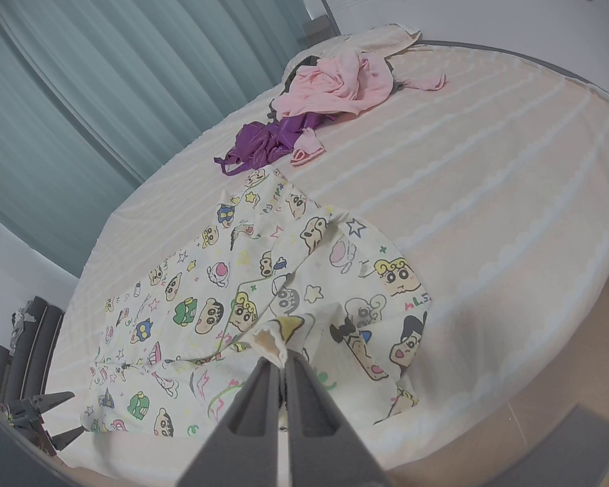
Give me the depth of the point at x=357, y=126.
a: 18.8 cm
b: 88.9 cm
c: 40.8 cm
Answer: c
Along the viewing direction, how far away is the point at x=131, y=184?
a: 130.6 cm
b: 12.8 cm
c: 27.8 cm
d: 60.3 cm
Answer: a
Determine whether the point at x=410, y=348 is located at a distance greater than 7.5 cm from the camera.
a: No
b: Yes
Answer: b
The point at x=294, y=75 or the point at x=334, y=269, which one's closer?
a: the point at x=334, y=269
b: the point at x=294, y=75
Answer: a
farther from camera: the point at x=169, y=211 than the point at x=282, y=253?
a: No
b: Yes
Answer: b
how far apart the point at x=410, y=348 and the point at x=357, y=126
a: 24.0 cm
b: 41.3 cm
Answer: b
